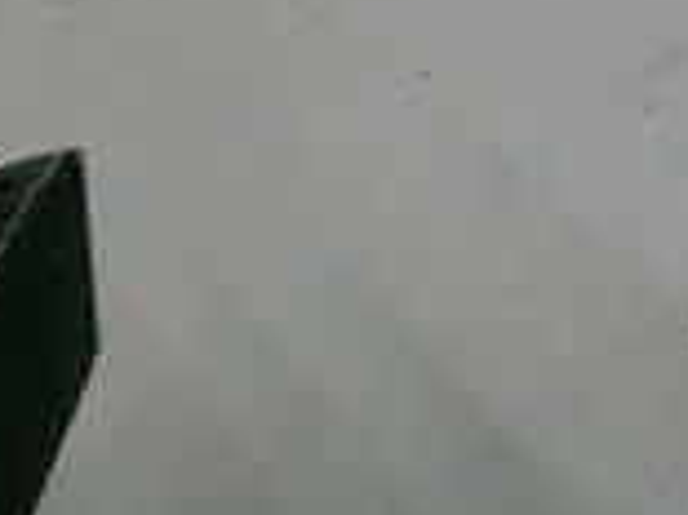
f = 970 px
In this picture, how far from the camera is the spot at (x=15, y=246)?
About 8.3 cm.
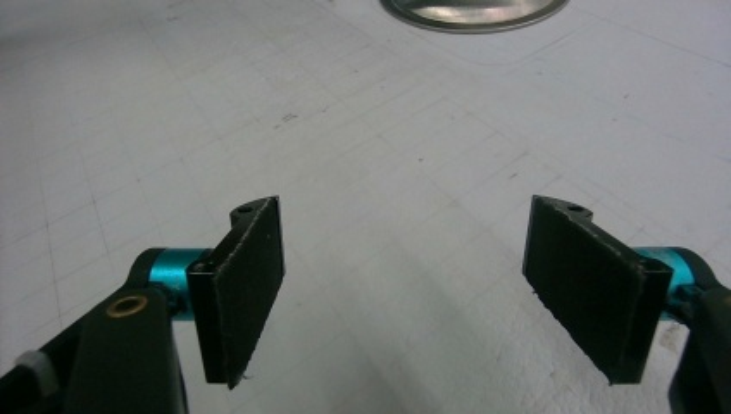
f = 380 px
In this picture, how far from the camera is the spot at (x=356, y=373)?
About 13.3 cm.
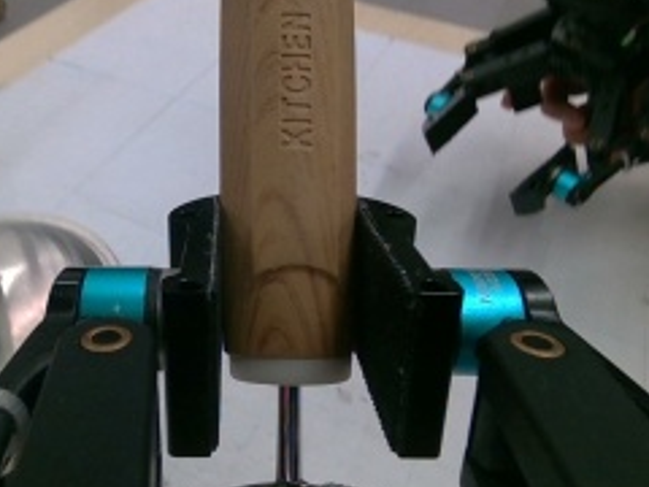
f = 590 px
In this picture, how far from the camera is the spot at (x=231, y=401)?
About 28.8 cm.
